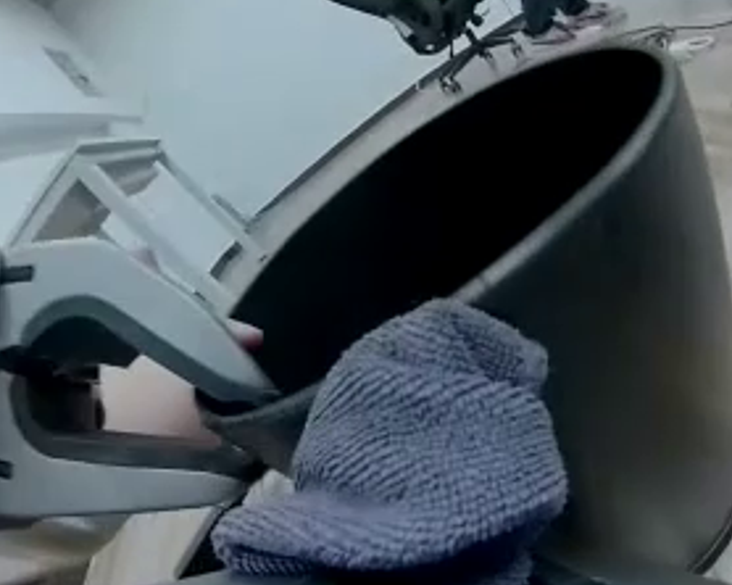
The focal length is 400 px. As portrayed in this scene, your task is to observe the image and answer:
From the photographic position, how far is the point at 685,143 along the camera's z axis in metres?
0.076

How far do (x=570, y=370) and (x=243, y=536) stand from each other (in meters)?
0.077

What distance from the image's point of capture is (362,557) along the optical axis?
6.3 cm

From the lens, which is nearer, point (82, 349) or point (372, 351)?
point (372, 351)

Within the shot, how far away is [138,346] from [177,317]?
1.7 centimetres

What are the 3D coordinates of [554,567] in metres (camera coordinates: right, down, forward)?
(0.038, 0.058, 0.065)

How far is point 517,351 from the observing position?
7.6 centimetres

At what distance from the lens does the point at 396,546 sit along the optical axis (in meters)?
0.062

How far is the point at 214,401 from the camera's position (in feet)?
0.449

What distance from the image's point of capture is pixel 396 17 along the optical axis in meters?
1.925

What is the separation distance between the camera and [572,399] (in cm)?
8.0

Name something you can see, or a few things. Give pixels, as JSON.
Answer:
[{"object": "cloth", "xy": [398, 449]}]

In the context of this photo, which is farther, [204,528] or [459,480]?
[204,528]

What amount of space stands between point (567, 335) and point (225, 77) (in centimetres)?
389.4

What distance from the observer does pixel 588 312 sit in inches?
2.89

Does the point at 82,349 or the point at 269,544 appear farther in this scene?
the point at 82,349

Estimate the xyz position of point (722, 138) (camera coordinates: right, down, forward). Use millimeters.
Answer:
(468, -229, 396)

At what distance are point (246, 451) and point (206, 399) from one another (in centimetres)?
2.5
